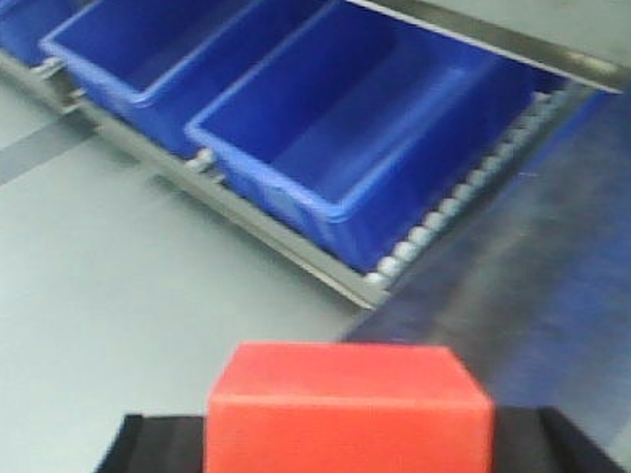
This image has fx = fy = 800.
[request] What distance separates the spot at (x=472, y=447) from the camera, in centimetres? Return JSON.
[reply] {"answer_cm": 9.5}
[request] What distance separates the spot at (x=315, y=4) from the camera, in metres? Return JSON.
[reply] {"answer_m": 1.416}
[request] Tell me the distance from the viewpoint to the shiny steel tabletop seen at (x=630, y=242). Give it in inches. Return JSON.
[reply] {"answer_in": 16.5}
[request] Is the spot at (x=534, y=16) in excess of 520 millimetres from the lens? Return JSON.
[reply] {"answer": true}
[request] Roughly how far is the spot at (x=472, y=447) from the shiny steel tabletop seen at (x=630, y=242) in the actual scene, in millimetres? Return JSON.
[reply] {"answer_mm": 357}
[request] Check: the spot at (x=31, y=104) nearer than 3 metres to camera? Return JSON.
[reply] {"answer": true}
